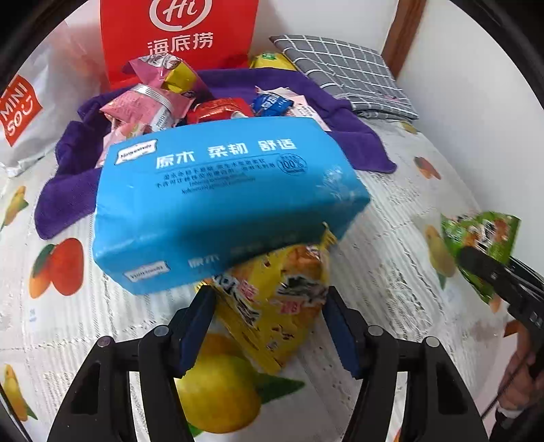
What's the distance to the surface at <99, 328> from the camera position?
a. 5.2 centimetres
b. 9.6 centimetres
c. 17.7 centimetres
b.
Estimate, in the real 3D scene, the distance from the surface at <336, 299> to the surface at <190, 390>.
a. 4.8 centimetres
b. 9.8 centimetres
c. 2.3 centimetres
b.
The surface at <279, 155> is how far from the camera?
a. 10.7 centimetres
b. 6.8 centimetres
a.
